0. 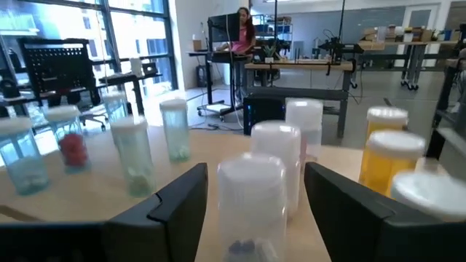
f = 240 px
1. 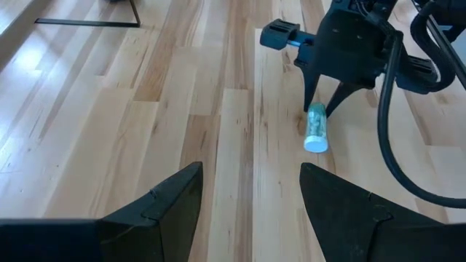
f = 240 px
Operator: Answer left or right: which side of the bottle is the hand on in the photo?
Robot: Left
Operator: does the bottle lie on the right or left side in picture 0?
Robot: Left
